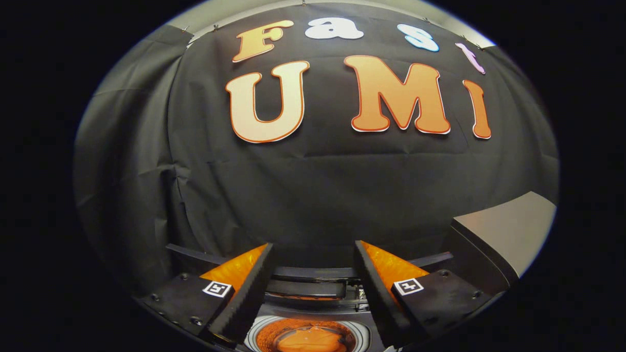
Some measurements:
Are the camera and the black cloth wall @ (311, 194) more than 0.3 m apart?
yes
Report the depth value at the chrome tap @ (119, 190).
can't see any chrome tap
Assess if the spot at (425, 282) is at a larger distance from the camera than the spot at (263, 220).
no
Could you tell me how far apart the spot at (311, 167) and the spot at (238, 72) really are?
0.543 m
